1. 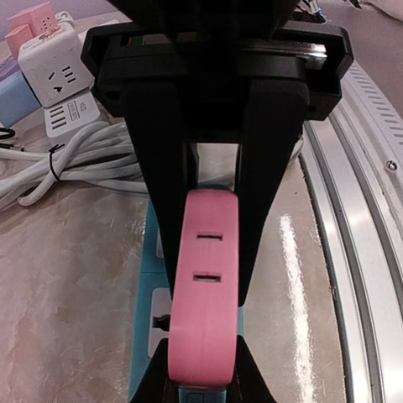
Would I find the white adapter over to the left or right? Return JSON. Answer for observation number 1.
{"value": "left"}
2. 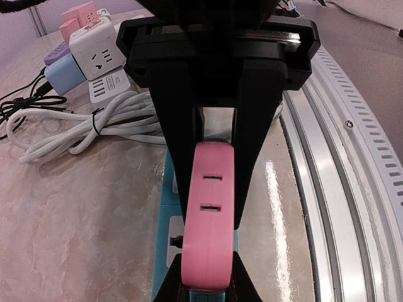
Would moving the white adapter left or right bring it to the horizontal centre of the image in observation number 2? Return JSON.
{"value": "right"}
